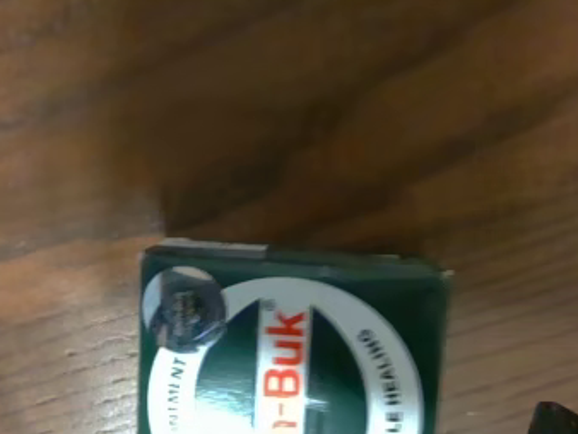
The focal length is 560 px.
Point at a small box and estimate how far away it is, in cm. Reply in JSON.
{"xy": [291, 337], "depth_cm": 10.9}
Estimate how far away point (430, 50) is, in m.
0.126
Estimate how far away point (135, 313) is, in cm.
14.1
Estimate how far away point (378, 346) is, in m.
0.107
